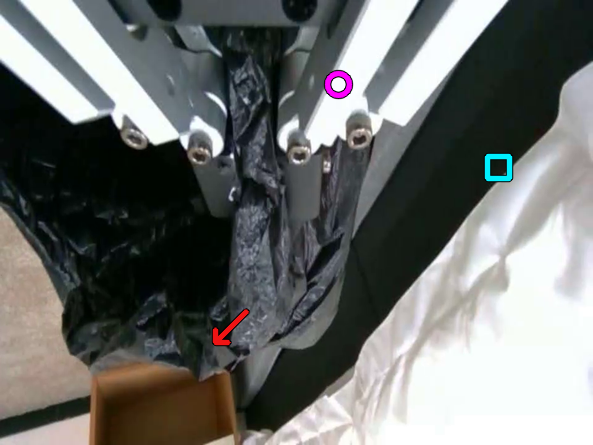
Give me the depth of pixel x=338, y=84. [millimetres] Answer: Its depth is about 71 mm.
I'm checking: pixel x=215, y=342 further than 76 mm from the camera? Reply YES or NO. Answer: YES.
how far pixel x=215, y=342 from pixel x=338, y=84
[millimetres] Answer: It comes to 109 mm.
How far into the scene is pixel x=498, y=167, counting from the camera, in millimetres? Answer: Around 289 mm.
